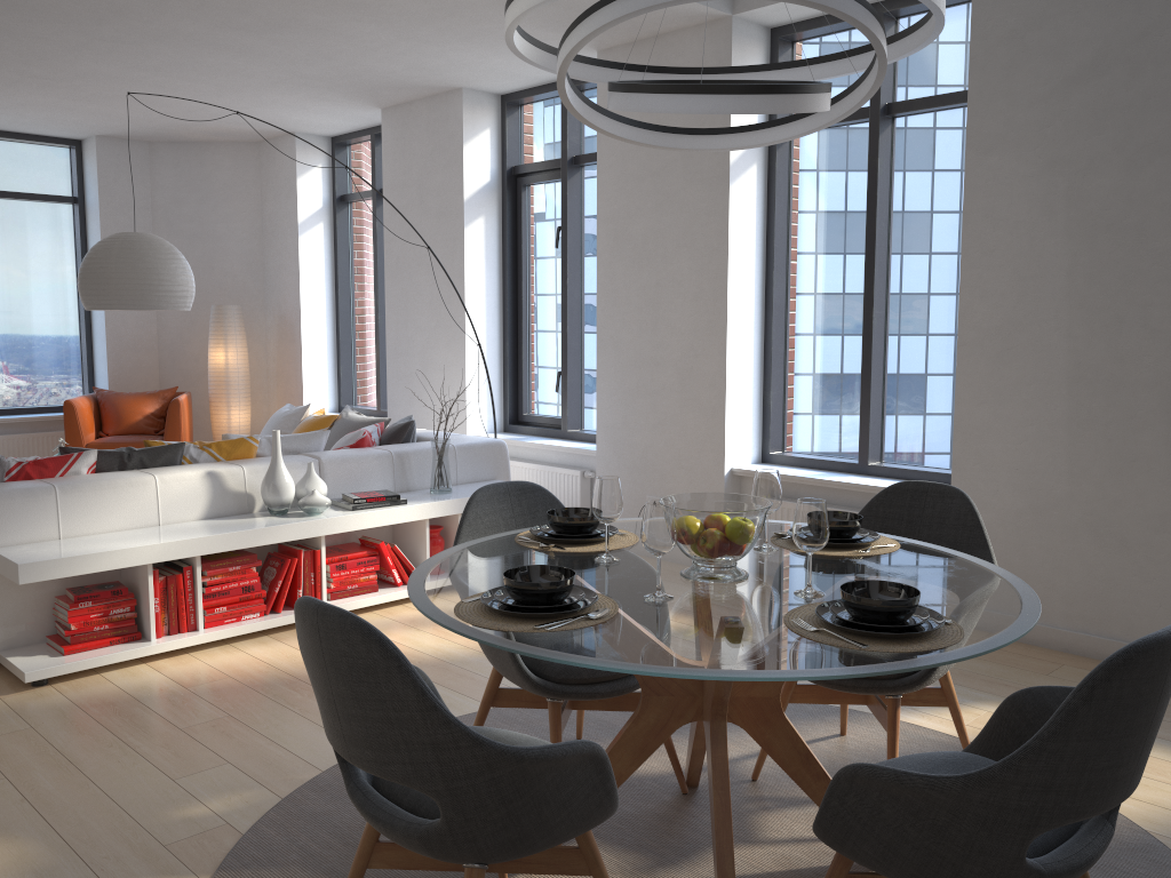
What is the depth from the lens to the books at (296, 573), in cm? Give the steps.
Opposite edges: (286, 544), (292, 608)
Physical size across the line of sight ≈ 29.8 cm
Apparent size = √((292 - 286)² + (608 - 544)²) = 64 px
Focal length ≈ 1010 px
Depth = focal length · physical size / apparent size = 1010 · 29.8 / 64 = 470.3 cm
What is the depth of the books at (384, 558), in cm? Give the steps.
Opposite edges: (370, 536), (396, 586)
Physical size across the line of sight ≈ 28.0 cm
Apparent size = √((396 - 370)² + (586 - 536)²) = 56 px
Depth = focal length · physical size / apparent size = 1010 · 28.0 / 56 = 505.0 cm
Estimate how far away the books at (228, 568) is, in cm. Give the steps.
Opposite edges: (202, 569), (261, 566)
Physical size across the line of sight ≈ 26.3 cm
Apparent size = √((261 - 202)² + (569 - 566)²) = 59 px
Depth = focal length · physical size / apparent size = 1010 · 26.3 / 59 = 450.2 cm
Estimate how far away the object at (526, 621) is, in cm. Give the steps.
Opposite edges: (455, 616), (616, 613)
Physical size across the line of sight ≈ 35.3 cm
Apparent size = √((616 - 455)² + (616 - 613)²) = 161 px
Depth = focal length · physical size / apparent size = 1010 · 35.3 / 161 = 221.4 cm
